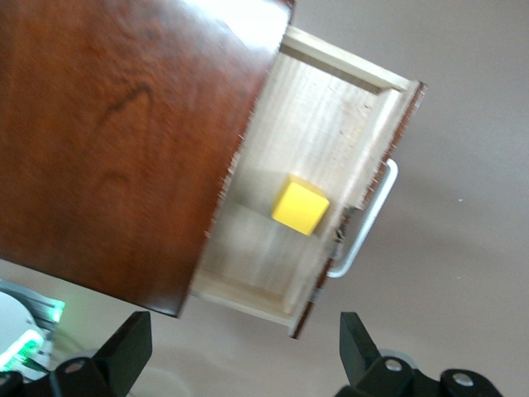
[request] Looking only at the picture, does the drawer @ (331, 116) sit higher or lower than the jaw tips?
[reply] Higher.
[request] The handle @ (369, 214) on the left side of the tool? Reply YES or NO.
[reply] NO.
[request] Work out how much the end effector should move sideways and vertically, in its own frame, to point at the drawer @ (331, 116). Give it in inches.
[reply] 3.4 inches right / 5.7 inches up.
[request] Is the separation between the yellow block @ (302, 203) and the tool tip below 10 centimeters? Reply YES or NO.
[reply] NO.
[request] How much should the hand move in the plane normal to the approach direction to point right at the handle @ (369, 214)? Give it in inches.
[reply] 5.4 inches right / 1.0 inches up.
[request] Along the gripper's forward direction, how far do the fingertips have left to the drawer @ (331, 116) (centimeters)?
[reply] 23.2 centimeters.
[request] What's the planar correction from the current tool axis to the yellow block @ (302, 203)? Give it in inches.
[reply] 1.9 inches right / 1.7 inches up.
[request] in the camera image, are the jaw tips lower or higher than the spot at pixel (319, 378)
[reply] Higher.
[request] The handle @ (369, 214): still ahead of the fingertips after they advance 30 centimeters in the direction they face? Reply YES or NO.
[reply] NO.
